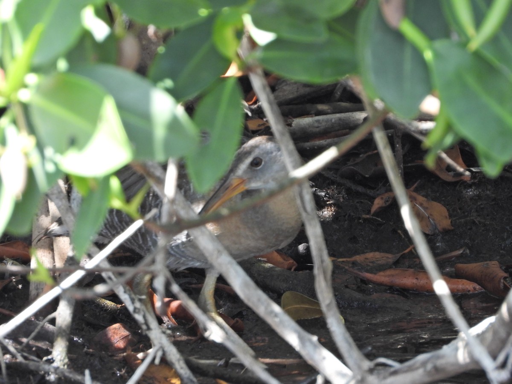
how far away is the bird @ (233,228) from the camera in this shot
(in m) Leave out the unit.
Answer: 0.725
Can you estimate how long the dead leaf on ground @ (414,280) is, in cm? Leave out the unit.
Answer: 12.2
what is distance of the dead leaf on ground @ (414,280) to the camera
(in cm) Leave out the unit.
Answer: 75.4
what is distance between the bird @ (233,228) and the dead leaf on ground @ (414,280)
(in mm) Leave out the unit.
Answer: 166
